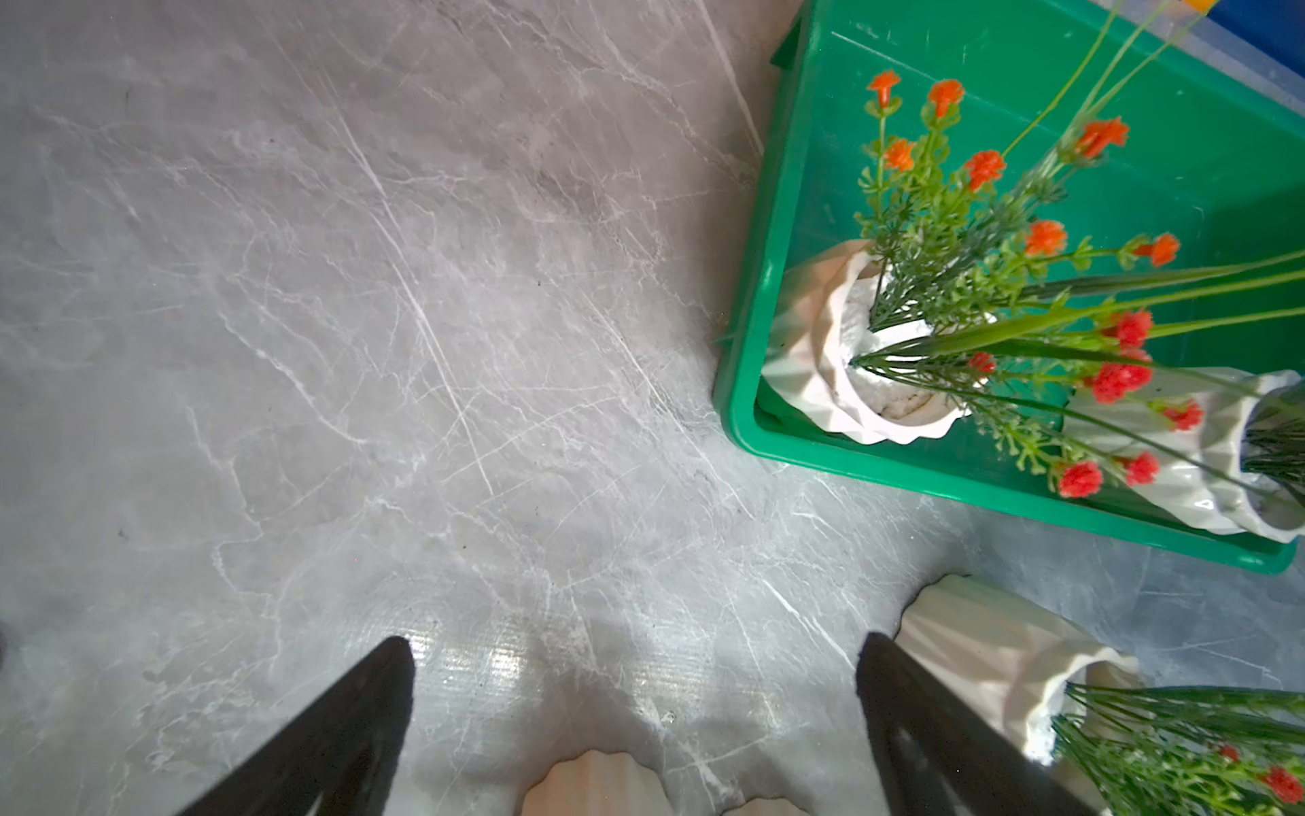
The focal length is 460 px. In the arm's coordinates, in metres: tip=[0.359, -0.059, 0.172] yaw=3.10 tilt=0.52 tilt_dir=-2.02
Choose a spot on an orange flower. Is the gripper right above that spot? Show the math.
Orange flower: at (1049, 236)
Spot straight below the gripper: (576, 502)
Gap right in the image ≈ 0.111 m
Gap up in the image ≈ 0.091 m
Image right, in the arm's axes = (cos(yaw), sin(yaw)) = (cos(3.10), sin(3.10)) = (-0.999, 0.042)
Image up, in the arm's axes = (-sin(yaw), cos(yaw)) = (-0.042, -0.999)
Move = gap right · image right + gap up · image up = 0.111 · (-0.999, 0.042) + 0.091 · (-0.042, -0.999) = (-0.115, -0.086) m
Goal = tip + move = (0.359, -0.059) + (-0.115, -0.086) = (0.244, -0.145) m
Distance to move = √((-0.115)² + (-0.086)²) = 0.144 m
Lined up (within 0.02 m)? 0.144 ≥ 0.02, so no
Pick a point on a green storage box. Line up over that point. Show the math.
Green storage box: at (989, 43)
Spot straight below the gripper: (576, 502)
Gap right in the image ≈ 0.227 m
Gap up in the image ≈ 0.237 m
Image right, in the arm's axes = (cos(yaw), sin(yaw)) = (cos(3.10), sin(3.10)) = (-0.999, 0.042)
Image up, in the arm's axes = (-sin(yaw), cos(yaw)) = (-0.042, -0.999)
Move = gap right · image right + gap up · image up = 0.227 · (-0.999, 0.042) + 0.237 · (-0.042, -0.999) = (-0.237, -0.227) m
Goal = tip + move = (0.359, -0.059) + (-0.237, -0.227) = (0.122, -0.286) m
Distance to move = √((-0.237)² + (-0.227)²) = 0.328 m
Already lined up (within 0.02 m)? 0.328 ≥ 0.02, so no
